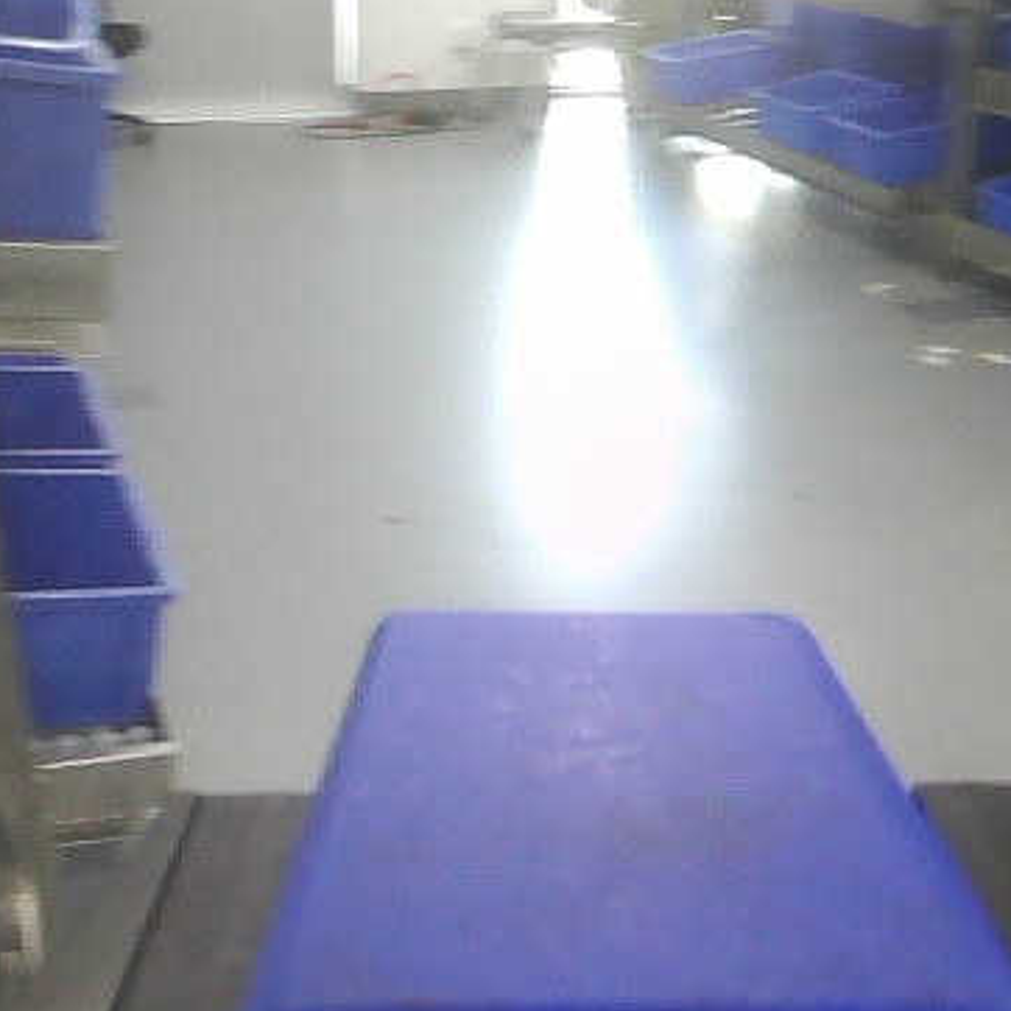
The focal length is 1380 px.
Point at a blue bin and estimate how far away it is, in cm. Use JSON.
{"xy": [629, 942], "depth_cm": 7.7}
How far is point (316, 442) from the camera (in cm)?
272.9
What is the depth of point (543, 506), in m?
2.475
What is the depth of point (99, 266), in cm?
122.6
